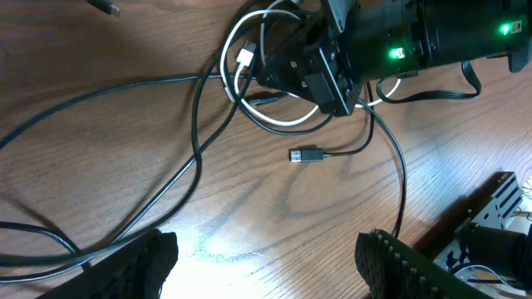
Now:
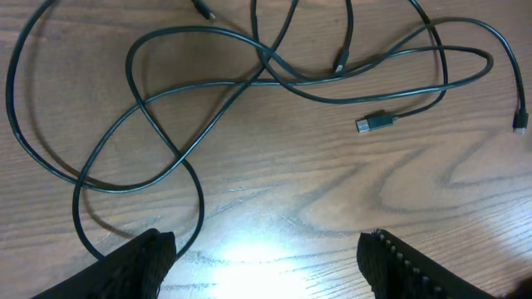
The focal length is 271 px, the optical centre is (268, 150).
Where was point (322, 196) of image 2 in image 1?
[227, 220]
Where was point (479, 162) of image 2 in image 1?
[370, 149]
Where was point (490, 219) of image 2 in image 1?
[385, 199]
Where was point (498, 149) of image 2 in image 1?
[383, 134]
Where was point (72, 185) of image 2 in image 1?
out of view
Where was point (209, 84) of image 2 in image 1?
[57, 118]
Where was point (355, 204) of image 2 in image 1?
[264, 219]
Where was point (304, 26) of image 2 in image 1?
[175, 32]
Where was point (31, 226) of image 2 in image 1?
out of view
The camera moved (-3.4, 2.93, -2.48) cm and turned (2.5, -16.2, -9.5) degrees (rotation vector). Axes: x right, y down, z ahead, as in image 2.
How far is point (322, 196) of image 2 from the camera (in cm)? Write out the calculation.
Match in image 1: (227, 220)
Lens distortion: small
Corrected for the turn = (227, 220) rotated by (-2.5, 16.2, 9.5) degrees = (292, 231)
Disparity in y = 231 - 196 = 35 px
Pixels from centre = 231 - 150 = 81 px
Depth = (focal length · move down - pixels from centre · move ahead) / disparity = (271 · 2.93 - 81 · (-2.48)) / 35 = (794.03 - (-200.88)) / 35 = 994.91 / 35 = 28.4 cm
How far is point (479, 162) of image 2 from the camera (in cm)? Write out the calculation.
Match in image 1: (370, 149)
Lens distortion: small
Corrected for the turn = (370, 149) rotated by (-2.5, 16.2, 9.5) degrees = (468, 189)
Disparity in y = 189 - 162 = 27 px
Pixels from centre = 189 - 150 = 39 px
Depth = (focal length · move down - pixels from centre · move ahead) / disparity = (271 · 2.93 - 39 · (-2.48)) / 27 = (794.03 - (-96.72)) / 27 = 890.75 / 27 = 33.0 cm
